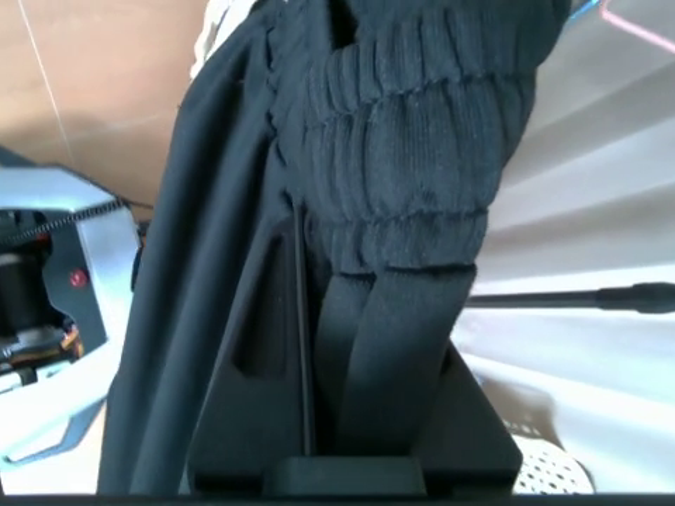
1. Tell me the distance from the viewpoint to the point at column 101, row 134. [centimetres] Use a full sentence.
The camera's distance to the point at column 101, row 134 comes out to 106.0cm.
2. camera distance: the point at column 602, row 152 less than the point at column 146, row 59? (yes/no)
Yes
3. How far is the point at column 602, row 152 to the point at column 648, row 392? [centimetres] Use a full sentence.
Measured in 3D, the distance from the point at column 602, row 152 to the point at column 648, row 392 is 39.5cm.
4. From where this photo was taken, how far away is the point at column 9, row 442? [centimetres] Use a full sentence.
From where the picture was taken, the point at column 9, row 442 is about 73.6cm away.
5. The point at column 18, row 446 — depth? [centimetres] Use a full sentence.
The camera's distance to the point at column 18, row 446 comes out to 74.5cm.
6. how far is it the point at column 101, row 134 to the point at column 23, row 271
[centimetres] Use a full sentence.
Going straight from the point at column 101, row 134 to the point at column 23, row 271 covers 42.6cm.
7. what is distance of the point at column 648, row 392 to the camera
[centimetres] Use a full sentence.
The photo places the point at column 648, row 392 at a depth of 77.7cm.
